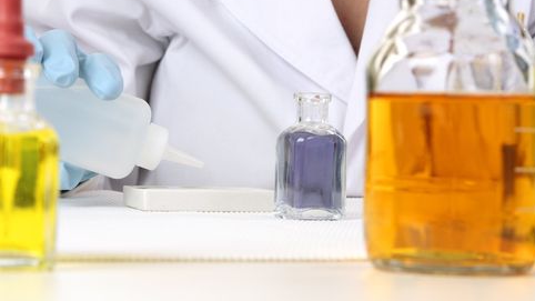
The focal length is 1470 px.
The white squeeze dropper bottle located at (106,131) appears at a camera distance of 37.5in.
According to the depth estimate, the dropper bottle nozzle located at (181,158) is 39.9in from the camera.
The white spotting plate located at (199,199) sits 37.3in from the camera.
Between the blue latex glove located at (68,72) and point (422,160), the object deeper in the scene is the blue latex glove located at (68,72).
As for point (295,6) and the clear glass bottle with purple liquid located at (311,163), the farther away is point (295,6).
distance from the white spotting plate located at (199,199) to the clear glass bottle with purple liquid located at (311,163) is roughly 3.2in
